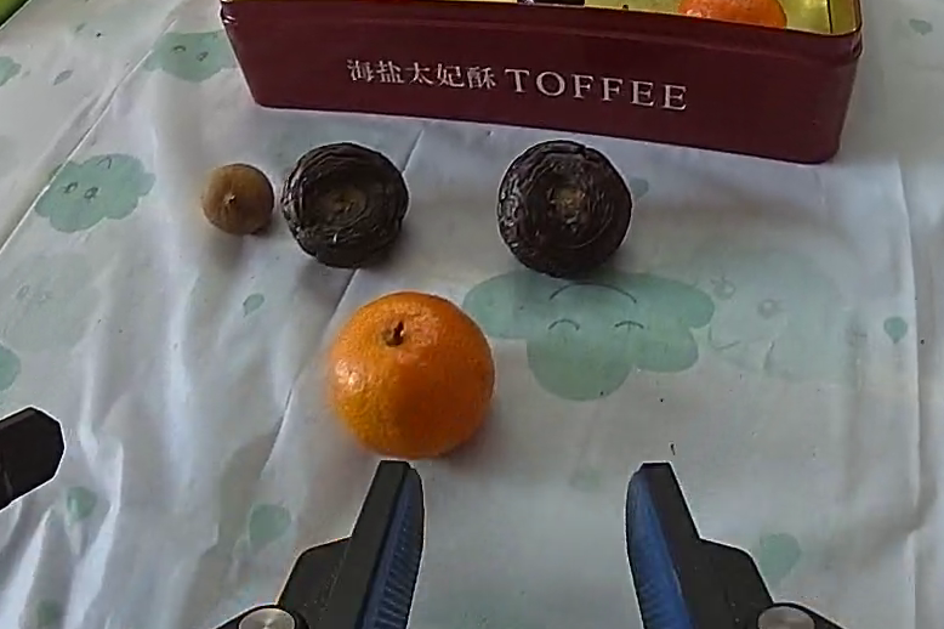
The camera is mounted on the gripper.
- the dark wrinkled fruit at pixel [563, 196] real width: 3.8 centimetres.
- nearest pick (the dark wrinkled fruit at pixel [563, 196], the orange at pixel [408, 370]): The orange.
